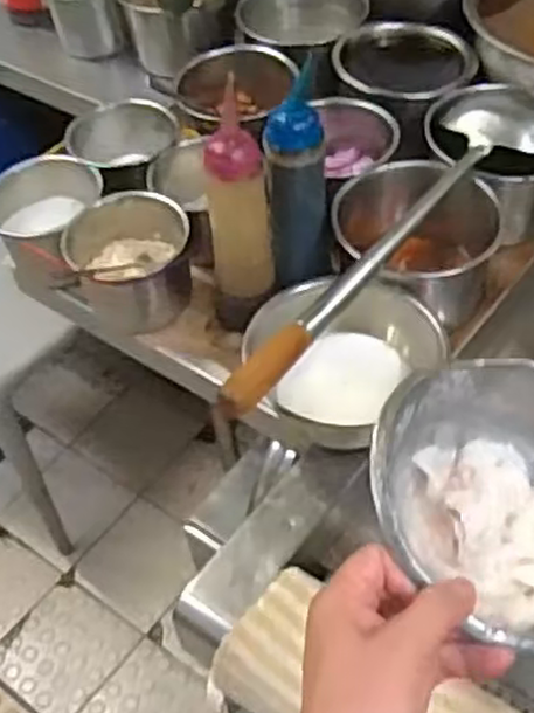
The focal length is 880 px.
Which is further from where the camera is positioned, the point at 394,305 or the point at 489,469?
the point at 394,305

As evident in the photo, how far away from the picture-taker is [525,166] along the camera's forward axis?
863 millimetres

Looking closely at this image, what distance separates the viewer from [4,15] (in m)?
1.273

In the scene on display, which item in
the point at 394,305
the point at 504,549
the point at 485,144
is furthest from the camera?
the point at 485,144

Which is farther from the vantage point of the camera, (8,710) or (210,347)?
(8,710)

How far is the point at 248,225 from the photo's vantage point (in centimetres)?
79.7

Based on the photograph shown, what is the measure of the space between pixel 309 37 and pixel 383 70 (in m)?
0.151

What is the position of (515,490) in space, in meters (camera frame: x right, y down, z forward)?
(0.148, 0.080, 0.515)

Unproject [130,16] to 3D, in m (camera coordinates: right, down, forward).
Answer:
(-0.166, -0.415, 1.093)

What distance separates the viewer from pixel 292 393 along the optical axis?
0.786 metres

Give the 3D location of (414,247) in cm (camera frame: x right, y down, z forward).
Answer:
(15.2, -11.2, 90.0)

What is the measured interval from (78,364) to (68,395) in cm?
7.5

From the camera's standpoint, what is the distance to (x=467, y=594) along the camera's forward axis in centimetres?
41.9

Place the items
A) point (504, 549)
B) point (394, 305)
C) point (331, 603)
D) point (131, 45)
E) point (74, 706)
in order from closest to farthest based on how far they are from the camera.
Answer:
point (331, 603), point (504, 549), point (394, 305), point (131, 45), point (74, 706)

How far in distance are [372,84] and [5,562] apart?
1169 mm

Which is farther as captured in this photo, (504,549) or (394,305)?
(394,305)

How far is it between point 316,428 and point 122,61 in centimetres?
68.0

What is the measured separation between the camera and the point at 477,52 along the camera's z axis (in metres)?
0.991

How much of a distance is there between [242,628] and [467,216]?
0.431 metres

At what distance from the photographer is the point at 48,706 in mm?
1497

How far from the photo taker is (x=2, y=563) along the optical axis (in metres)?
1.700

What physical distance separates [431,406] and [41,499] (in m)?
1.271

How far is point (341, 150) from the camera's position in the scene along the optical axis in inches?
39.04
